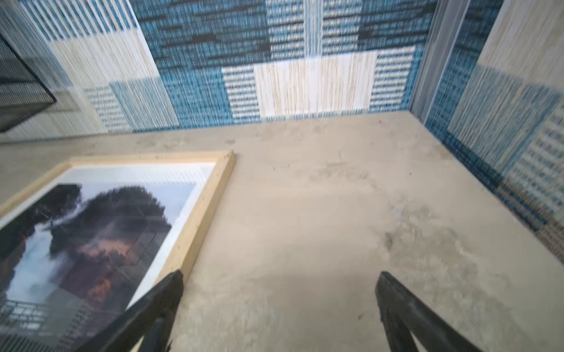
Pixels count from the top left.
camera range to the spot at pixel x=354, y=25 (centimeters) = 37.3
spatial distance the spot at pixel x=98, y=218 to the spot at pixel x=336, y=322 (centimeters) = 32.6
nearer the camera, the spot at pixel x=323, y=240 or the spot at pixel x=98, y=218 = spot at pixel x=323, y=240
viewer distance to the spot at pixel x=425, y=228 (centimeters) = 21.9
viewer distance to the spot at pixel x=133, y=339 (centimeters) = 6.5
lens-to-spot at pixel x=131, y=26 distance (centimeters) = 39.0
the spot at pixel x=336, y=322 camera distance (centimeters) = 16.6
